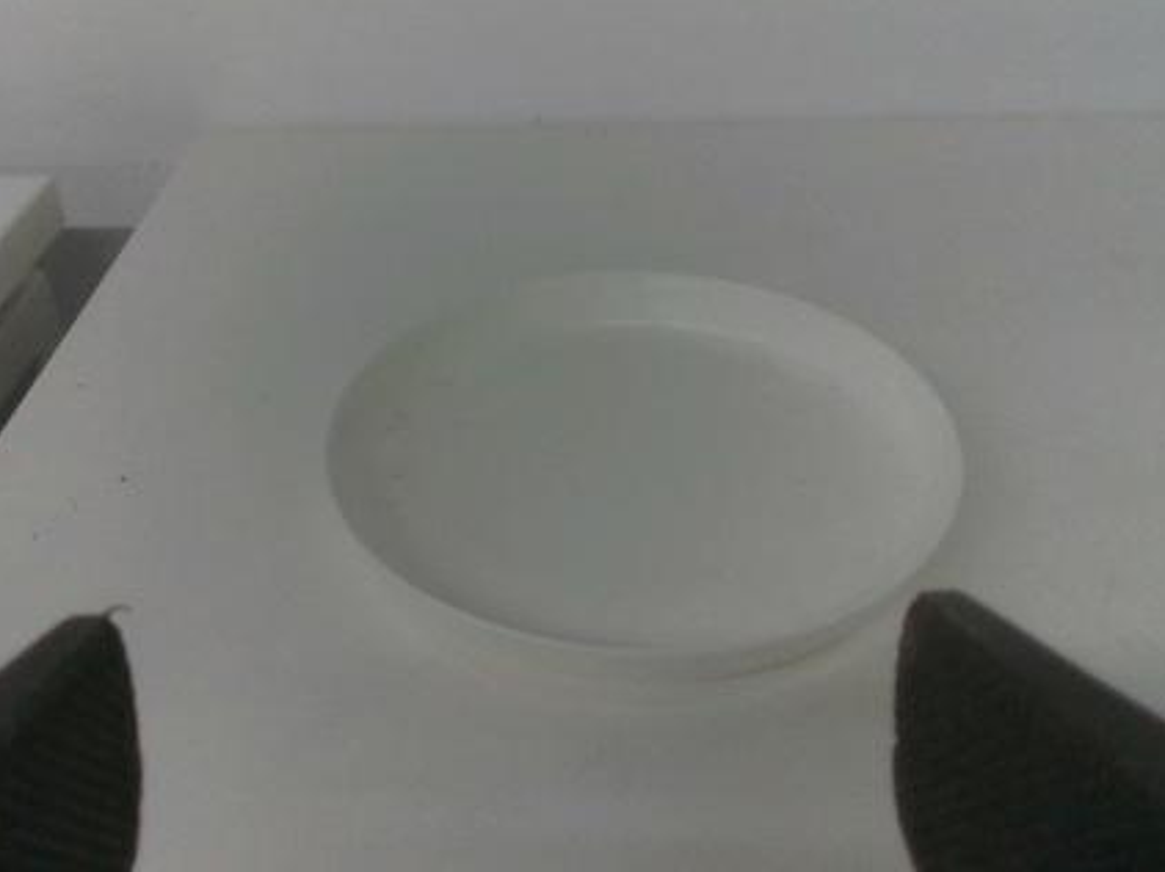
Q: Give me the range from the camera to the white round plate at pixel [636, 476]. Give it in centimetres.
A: 38.2 cm
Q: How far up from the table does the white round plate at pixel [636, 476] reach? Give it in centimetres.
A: 1.5 cm
